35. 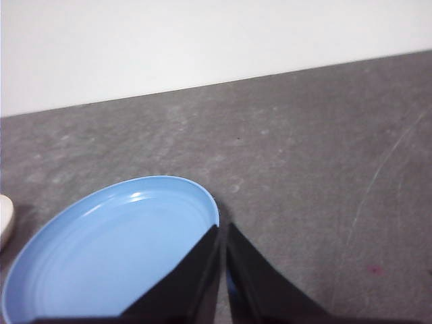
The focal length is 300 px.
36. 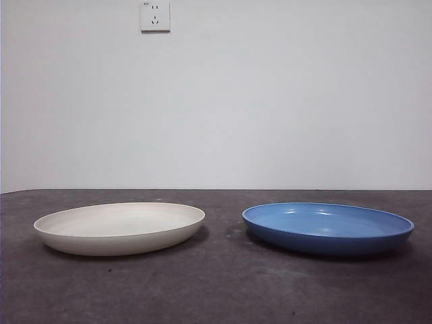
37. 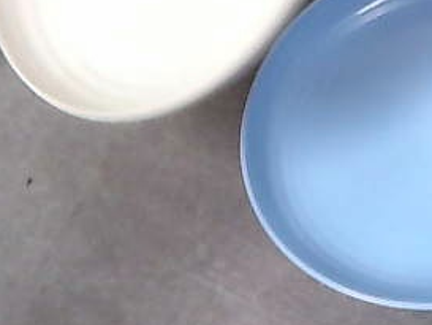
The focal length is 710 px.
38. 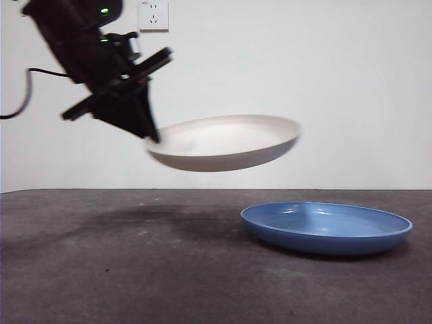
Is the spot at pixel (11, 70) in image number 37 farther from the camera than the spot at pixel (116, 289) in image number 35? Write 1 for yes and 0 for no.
1
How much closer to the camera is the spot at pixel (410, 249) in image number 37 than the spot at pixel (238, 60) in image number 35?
317 mm.
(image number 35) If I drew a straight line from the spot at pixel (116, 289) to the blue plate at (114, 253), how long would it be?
46 mm.
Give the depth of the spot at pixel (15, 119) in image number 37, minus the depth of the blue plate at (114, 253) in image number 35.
183 mm.
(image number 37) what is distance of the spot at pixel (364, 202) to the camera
366 mm.
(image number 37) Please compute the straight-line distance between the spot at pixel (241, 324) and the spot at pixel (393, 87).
152 mm.
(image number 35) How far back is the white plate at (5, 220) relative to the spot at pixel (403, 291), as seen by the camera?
151 mm.
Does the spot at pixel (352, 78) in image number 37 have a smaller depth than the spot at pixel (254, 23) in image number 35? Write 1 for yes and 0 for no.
1
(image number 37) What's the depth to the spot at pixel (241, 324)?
366 mm.
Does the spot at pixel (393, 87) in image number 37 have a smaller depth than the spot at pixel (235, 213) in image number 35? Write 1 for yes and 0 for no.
0
